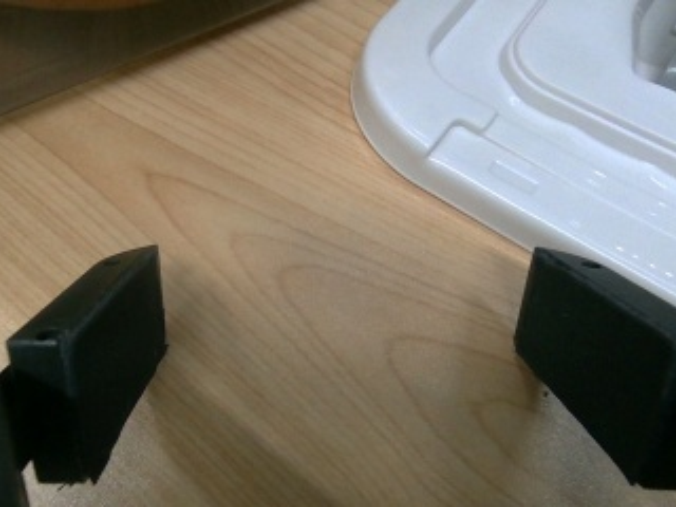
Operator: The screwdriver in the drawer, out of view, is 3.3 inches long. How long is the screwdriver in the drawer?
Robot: The screwdriver in the drawer is 3.3 inches long.
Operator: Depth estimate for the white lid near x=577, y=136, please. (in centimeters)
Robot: 12.6 cm
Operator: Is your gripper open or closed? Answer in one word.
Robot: Open
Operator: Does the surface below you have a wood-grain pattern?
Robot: Yes, it does.
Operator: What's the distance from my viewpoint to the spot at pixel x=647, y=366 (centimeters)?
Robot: 6.8 cm
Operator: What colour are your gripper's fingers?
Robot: They are black.
